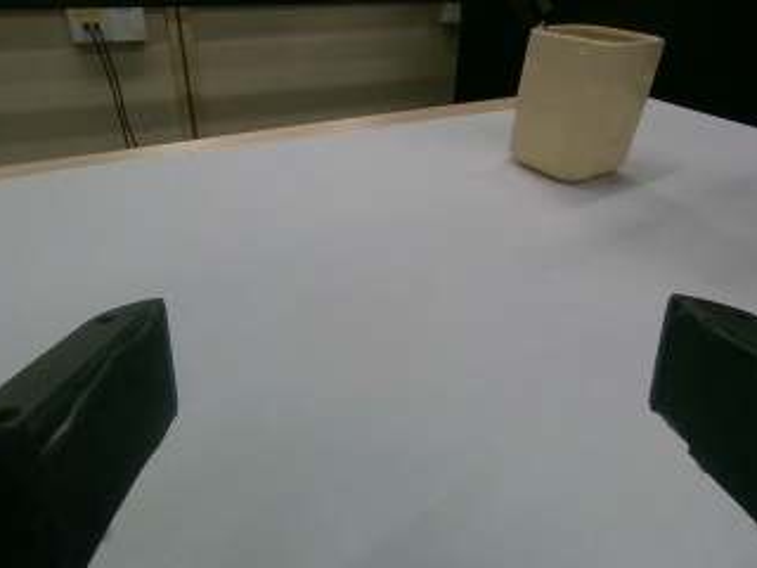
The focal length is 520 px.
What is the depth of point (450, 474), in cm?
19.2
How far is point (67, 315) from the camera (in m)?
0.260
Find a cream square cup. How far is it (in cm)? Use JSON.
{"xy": [590, 65], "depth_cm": 37.0}
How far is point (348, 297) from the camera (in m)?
0.283
